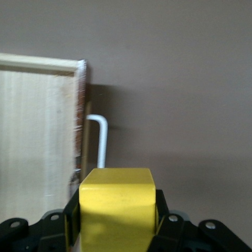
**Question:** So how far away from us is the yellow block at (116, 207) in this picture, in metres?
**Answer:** 0.136 m

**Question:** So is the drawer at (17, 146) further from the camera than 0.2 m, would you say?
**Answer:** yes

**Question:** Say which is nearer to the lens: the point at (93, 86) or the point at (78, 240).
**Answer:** the point at (78, 240)

